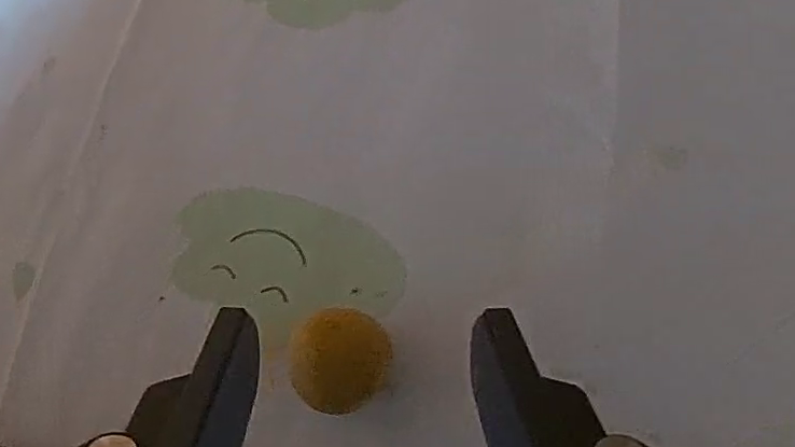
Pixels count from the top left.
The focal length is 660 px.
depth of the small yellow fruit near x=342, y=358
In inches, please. Roughly 5.5 in.
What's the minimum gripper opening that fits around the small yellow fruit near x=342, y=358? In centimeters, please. Roughly 2.3 cm.
